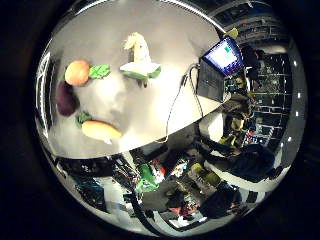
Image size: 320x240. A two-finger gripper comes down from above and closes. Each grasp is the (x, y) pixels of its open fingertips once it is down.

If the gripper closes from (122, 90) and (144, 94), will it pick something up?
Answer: No

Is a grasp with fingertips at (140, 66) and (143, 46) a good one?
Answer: No

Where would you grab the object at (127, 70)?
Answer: [[131, 55], [152, 61]]

